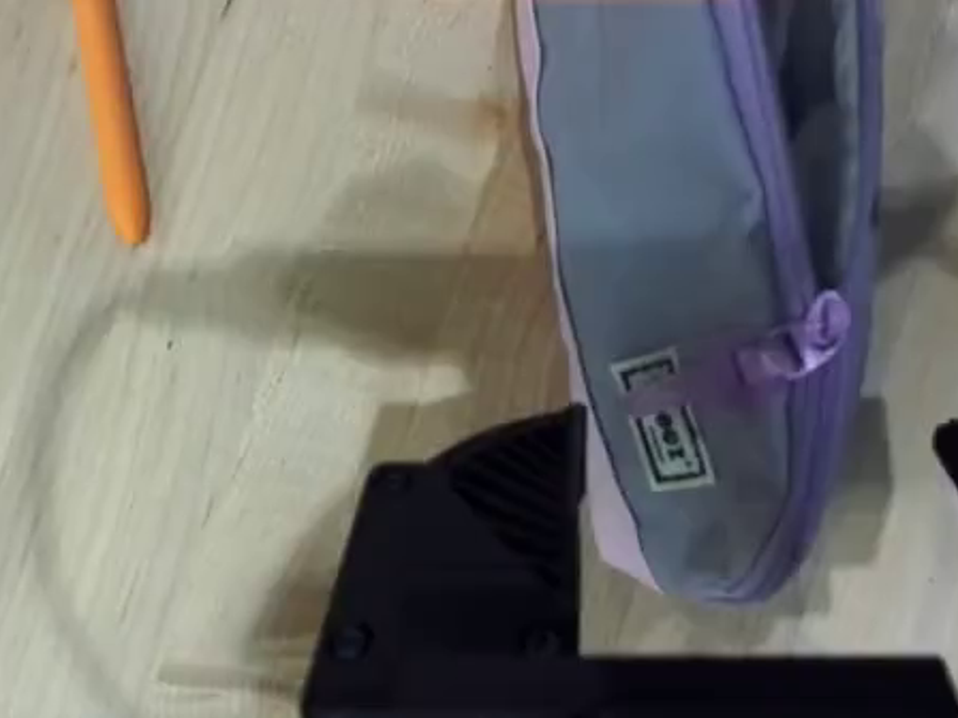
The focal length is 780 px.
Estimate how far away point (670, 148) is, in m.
0.20
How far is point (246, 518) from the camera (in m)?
0.24
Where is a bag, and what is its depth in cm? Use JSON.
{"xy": [691, 276], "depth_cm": 19.7}
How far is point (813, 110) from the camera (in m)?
0.18
